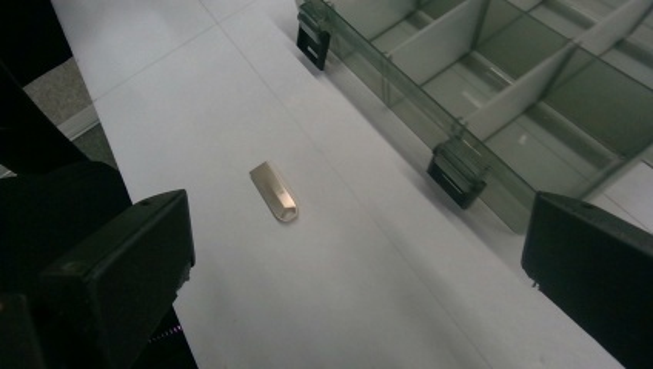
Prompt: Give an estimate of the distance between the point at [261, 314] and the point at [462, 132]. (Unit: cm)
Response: Somewhere around 12.2 cm.

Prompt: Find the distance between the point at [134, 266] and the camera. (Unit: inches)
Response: It's roughly 2.6 in from the lens.

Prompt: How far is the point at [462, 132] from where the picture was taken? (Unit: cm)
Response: Somewhere near 13.5 cm.

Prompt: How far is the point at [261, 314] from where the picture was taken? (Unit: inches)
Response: 6.3 in.

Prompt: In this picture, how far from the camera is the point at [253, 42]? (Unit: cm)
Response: Looks like 23.3 cm.

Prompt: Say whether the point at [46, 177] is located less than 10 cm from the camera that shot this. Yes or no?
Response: No

